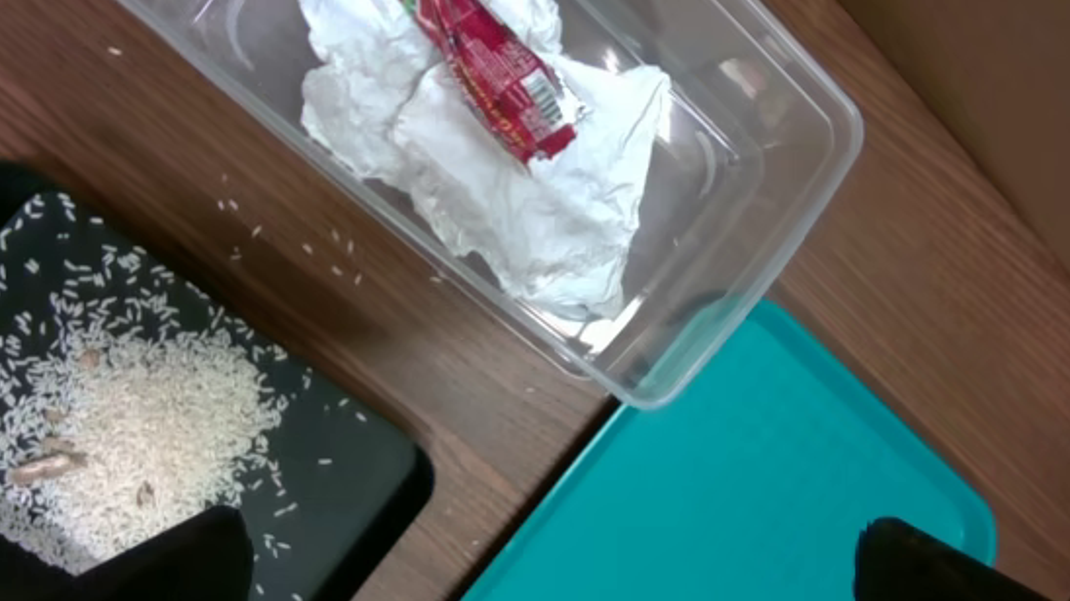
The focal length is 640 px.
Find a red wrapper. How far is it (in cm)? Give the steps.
Position in the image: (512, 88)
Opposite edges: (456, 78), (508, 28)
Apparent size = √((508 − 456)² + (78 − 28)²) = 72 px
True size ≈ 3.9 cm
Distance = focal length × true size ÷ apparent size = 640 × 3.9 ÷ 72 = 34.7 cm
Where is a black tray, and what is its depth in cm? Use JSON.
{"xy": [362, 498], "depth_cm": 37.4}
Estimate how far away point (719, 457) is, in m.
0.42
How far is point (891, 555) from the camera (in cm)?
8.7
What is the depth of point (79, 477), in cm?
33.9
